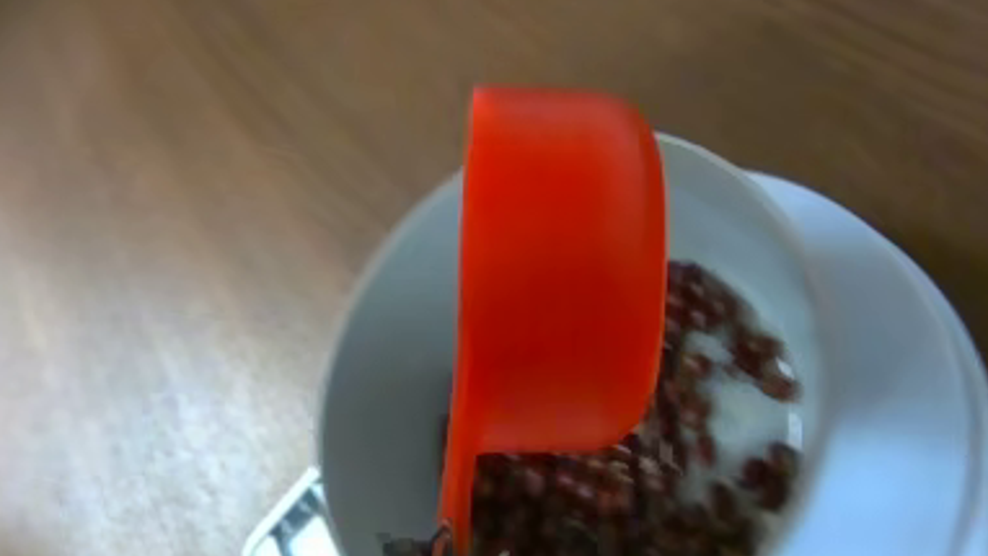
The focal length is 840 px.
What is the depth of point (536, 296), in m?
0.10
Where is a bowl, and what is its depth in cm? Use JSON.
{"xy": [384, 409], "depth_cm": 21.7}
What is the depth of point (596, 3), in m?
0.34
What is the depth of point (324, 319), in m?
0.35
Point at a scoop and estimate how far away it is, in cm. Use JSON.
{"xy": [562, 275], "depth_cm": 10.3}
